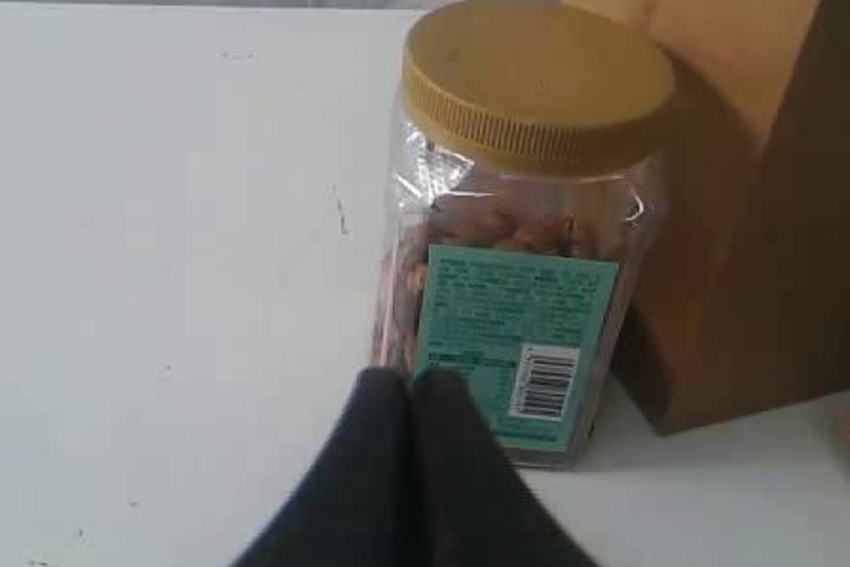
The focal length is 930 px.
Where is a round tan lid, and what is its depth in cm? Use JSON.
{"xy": [532, 86], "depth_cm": 26.9}
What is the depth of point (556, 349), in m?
0.32
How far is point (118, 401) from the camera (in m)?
0.37
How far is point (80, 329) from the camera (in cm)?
40.6
